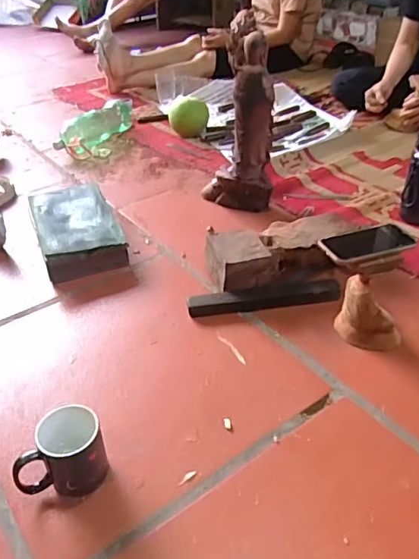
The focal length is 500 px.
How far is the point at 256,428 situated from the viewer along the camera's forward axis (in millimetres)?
753

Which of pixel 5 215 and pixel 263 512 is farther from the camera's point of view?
pixel 5 215

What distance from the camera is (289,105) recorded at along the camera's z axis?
2.01 metres

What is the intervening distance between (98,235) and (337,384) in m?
0.59

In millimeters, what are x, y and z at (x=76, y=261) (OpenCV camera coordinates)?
(-282, -39, 1050)

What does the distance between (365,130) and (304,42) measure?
944 mm

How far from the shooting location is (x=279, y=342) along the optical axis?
2.990ft

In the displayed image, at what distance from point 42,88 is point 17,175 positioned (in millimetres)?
1043

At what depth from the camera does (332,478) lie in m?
0.69

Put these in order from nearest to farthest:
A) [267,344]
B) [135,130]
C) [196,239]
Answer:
[267,344]
[196,239]
[135,130]

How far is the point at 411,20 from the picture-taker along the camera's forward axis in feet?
6.29

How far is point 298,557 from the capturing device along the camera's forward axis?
605 millimetres

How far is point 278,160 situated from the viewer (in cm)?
152.4

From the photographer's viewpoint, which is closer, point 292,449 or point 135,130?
point 292,449

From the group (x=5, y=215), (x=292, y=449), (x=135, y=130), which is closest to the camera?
(x=292, y=449)

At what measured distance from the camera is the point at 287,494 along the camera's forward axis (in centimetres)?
66.8

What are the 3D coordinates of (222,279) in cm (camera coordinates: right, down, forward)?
(2.5, 0.0, 99.8)

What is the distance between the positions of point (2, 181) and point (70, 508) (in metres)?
1.04

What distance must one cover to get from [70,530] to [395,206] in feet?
3.54

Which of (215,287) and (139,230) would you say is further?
(139,230)

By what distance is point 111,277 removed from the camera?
1061mm

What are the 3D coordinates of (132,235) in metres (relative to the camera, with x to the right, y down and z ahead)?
(-0.191, -0.109, 1.235)

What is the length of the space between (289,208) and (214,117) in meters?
0.78
